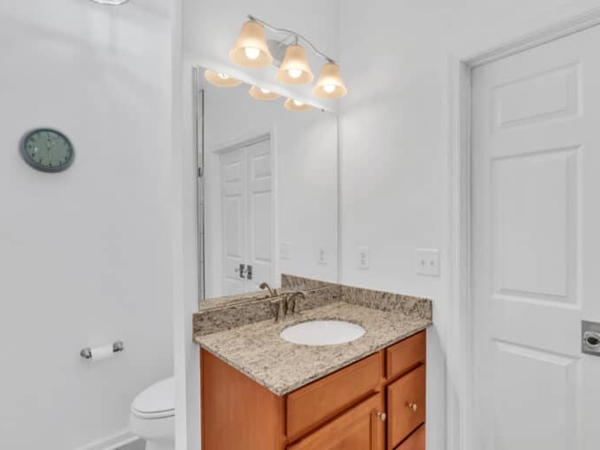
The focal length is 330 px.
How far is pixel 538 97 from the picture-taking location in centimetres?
132

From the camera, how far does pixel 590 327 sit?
121 cm

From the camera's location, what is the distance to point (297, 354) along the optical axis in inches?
45.1

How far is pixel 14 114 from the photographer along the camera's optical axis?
5.41 ft

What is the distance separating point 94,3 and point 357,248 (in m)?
2.08

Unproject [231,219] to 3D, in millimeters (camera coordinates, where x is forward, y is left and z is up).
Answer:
(1508, 315, 26)

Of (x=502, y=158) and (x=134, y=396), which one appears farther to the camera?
(x=134, y=396)

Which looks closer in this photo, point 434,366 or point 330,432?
point 330,432

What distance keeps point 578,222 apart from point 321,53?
1.40 meters

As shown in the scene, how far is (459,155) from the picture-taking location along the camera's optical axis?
1.46 m

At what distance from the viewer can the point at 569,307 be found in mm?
1259

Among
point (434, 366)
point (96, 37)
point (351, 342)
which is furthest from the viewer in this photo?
point (96, 37)

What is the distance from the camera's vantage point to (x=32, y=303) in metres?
1.70

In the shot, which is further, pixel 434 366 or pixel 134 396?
pixel 134 396

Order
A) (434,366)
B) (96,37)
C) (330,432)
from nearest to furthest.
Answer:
(330,432), (434,366), (96,37)

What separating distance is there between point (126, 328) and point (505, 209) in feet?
7.09

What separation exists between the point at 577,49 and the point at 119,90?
2.27 m

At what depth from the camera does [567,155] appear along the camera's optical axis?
4.13ft

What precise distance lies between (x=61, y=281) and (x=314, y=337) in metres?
1.43

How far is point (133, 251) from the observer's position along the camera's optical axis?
2.07 meters

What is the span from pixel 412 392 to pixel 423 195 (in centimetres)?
88

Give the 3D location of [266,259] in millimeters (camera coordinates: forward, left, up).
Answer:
(1621, 165, -170)

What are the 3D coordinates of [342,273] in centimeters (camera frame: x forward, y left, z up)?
(191, -24, -28)
